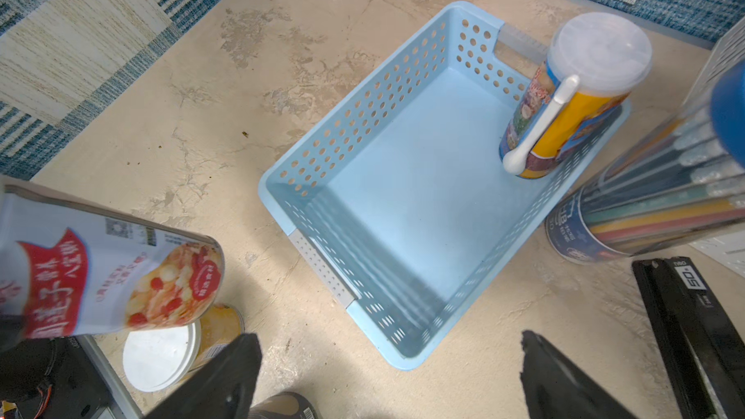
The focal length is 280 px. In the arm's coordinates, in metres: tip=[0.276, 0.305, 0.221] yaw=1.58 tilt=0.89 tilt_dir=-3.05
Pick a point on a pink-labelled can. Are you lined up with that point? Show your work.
Pink-labelled can: pixel (115, 276)
Going straight down, the gripper lands at: (410, 338)
Offset right in the picture ≈ -0.144 m
Offset up in the picture ≈ 0.029 m
Picture right, in the arm's axes = (cos(yaw), sin(yaw)) = (cos(1.58), sin(1.58)) = (-0.009, 1.000)
Picture up, in the arm's axes = (-sin(yaw), cos(yaw)) = (-1.000, -0.009)
Move = offset right × picture right + offset up × picture up = -0.144 × (-0.009, 1.000) + 0.029 × (-1.000, -0.009) = (-0.028, -0.144) m
New position = tip + move = (0.276, 0.305) + (-0.028, -0.144) = (0.248, 0.161) m
Length of the move = √((-0.028)² + (-0.144)²) = 0.147 m
Lined up (within 0.02 m)? 0.147 ≥ 0.02, so no
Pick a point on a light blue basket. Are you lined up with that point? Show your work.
Light blue basket: pixel (324, 266)
Going straight down, the gripper lands at: (410, 338)
Offset right in the picture ≈ -0.069 m
Offset up in the picture ≈ 0.052 m
Picture right, in the arm's axes = (cos(yaw), sin(yaw)) = (cos(1.58), sin(1.58)) = (-0.009, 1.000)
Picture up, in the arm's axes = (-sin(yaw), cos(yaw)) = (-1.000, -0.009)
Move = offset right × picture right + offset up × picture up = -0.069 × (-0.009, 1.000) + 0.052 × (-1.000, -0.009) = (-0.051, -0.069) m
New position = tip + move = (0.276, 0.305) + (-0.051, -0.069) = (0.225, 0.236) m
Length of the move = √((-0.051)² + (-0.069)²) = 0.086 m
Lined up (within 0.02 m)? 0.086 ≥ 0.02, so no
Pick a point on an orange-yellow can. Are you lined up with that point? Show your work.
Orange-yellow can: pixel (566, 122)
Going straight down, the gripper lands at: (410, 338)
Offset right in the picture ≈ 0.135 m
Offset up in the picture ≈ 0.152 m
Picture right, in the arm's axes = (cos(yaw), sin(yaw)) = (cos(1.58), sin(1.58)) = (-0.009, 1.000)
Picture up, in the arm's axes = (-sin(yaw), cos(yaw)) = (-1.000, -0.009)
Move = offset right × picture right + offset up × picture up = 0.135 × (-0.009, 1.000) + 0.152 × (-1.000, -0.009) = (-0.153, 0.134) m
New position = tip + move = (0.276, 0.305) + (-0.153, 0.134) = (0.123, 0.439) m
Length of the move = √((-0.153)² + 0.134²) = 0.203 m
Lined up (within 0.02 m)? 0.203 ≥ 0.02, so no
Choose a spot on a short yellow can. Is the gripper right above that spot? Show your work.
Short yellow can: pixel (160, 354)
Going straight down, the gripper lands at: (410, 338)
Offset right in the picture ≈ -0.213 m
Offset up in the picture ≈ -0.013 m
Picture right, in the arm's axes = (cos(yaw), sin(yaw)) = (cos(1.58), sin(1.58)) = (-0.009, 1.000)
Picture up, in the arm's axes = (-sin(yaw), cos(yaw)) = (-1.000, -0.009)
Move = offset right × picture right + offset up × picture up = -0.213 × (-0.009, 1.000) + (-0.013) × (-1.000, -0.009) = (0.015, -0.213) m
New position = tip + move = (0.276, 0.305) + (0.015, -0.213) = (0.291, 0.092) m
Length of the move = √(0.015² + (-0.213)²) = 0.214 m
Lined up (within 0.02 m)? 0.214 ≥ 0.02, so no
